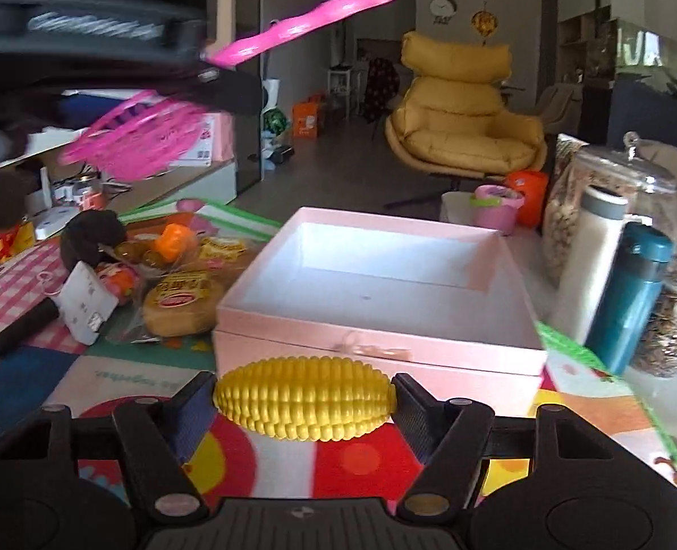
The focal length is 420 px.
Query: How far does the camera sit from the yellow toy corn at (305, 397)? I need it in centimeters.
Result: The yellow toy corn at (305, 397) sits about 11.3 cm away.
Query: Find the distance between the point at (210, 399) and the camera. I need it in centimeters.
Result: Maybe 11.6 cm.
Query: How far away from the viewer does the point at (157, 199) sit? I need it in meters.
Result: Maybe 1.522 m.
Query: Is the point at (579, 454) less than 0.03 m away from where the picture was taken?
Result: No
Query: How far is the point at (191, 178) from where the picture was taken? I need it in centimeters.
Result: The camera is 177.1 cm from the point at (191, 178).
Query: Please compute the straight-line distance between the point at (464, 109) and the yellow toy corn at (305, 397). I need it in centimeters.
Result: ~227.4 cm
